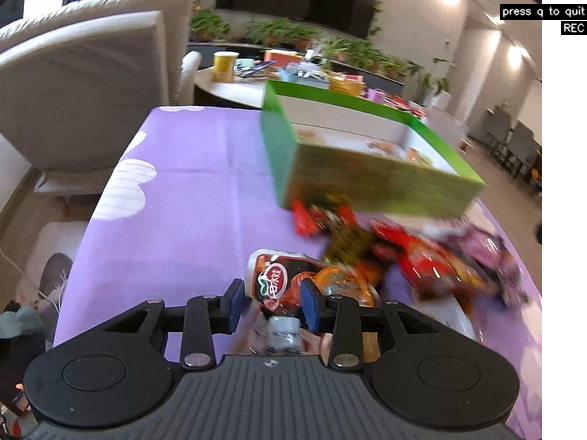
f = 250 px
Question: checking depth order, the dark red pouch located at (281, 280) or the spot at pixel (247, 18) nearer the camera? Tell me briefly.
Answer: The dark red pouch located at (281, 280) is closest.

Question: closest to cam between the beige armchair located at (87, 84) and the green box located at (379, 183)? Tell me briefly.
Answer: The green box, it seems.

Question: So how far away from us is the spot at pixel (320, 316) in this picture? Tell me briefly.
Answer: Roughly 96mm from the viewpoint.

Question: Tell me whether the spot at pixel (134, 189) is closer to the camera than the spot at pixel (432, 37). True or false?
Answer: True

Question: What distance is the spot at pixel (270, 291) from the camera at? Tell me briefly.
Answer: I'd say 143mm.

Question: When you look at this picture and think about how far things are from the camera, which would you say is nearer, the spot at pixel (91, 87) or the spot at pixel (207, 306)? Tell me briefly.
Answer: The spot at pixel (207, 306), I think.

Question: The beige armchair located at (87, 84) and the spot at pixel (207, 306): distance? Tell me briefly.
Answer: They're about 560mm apart.

